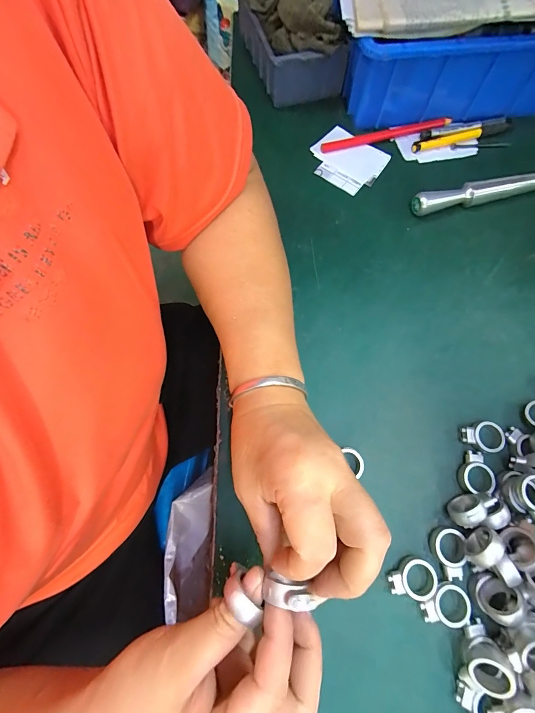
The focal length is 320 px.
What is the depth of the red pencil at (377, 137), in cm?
37.1
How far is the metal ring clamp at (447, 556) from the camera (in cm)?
23.8
